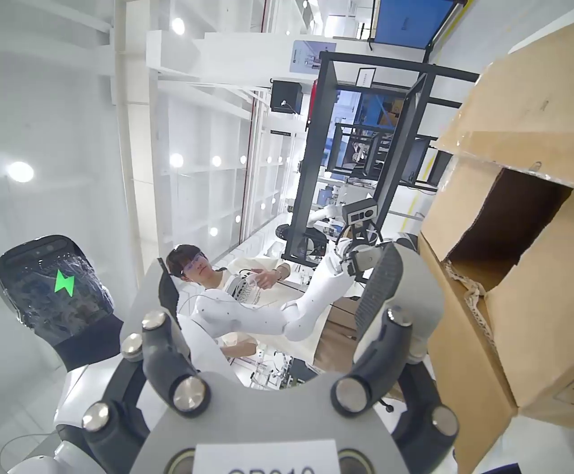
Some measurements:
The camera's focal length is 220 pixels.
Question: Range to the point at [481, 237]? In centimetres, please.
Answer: 26.3

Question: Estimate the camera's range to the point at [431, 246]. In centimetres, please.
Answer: 29.7

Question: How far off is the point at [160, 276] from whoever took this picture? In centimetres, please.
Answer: 9.9

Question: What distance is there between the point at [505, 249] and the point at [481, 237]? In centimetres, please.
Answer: 4.6

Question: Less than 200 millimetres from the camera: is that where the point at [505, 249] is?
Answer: no

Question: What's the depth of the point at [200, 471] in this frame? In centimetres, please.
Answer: 4.3

